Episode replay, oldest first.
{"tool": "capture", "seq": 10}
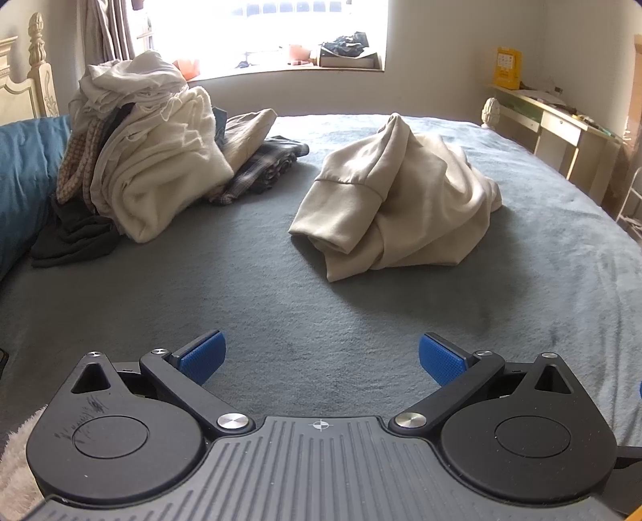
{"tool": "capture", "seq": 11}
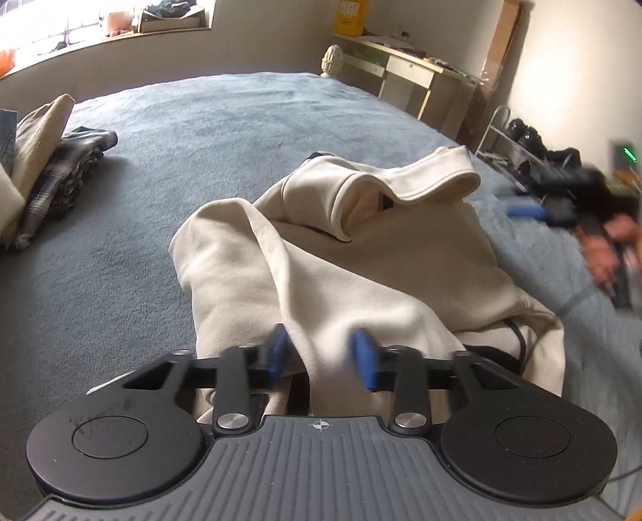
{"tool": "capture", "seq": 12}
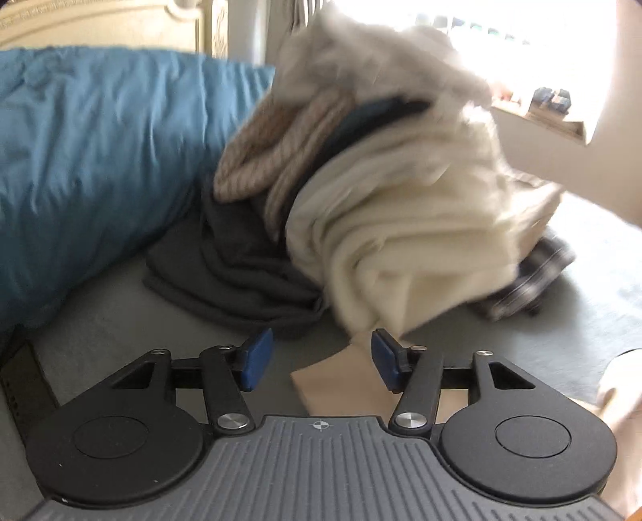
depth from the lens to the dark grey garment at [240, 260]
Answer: 32.5 cm
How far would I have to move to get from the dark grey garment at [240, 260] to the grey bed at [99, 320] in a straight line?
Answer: 19.3 cm
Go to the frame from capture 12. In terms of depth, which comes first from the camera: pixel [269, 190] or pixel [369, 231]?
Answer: Pixel [369, 231]
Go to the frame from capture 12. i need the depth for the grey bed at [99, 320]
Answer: 27.8 cm
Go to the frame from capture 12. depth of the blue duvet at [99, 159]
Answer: 26.8 cm
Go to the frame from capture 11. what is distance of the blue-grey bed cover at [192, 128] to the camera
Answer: 46.0 cm
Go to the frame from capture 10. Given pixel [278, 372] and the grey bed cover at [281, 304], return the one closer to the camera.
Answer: Pixel [278, 372]
